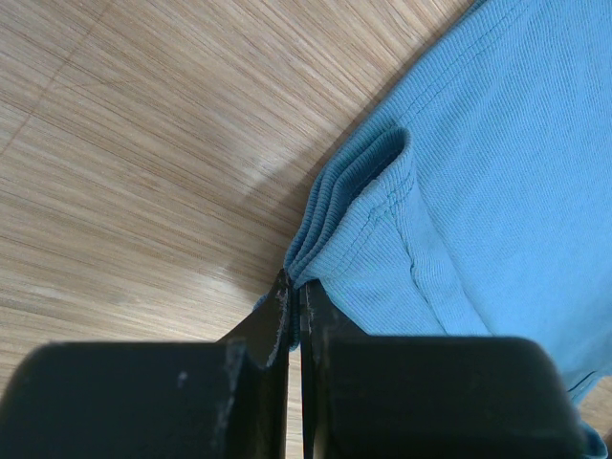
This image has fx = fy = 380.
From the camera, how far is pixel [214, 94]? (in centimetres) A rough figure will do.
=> 12
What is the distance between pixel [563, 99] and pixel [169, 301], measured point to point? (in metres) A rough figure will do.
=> 0.21
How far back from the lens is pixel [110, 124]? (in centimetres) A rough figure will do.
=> 11
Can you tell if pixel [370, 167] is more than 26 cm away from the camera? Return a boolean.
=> False
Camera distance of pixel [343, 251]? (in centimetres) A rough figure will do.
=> 15
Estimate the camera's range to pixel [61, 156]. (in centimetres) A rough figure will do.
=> 11
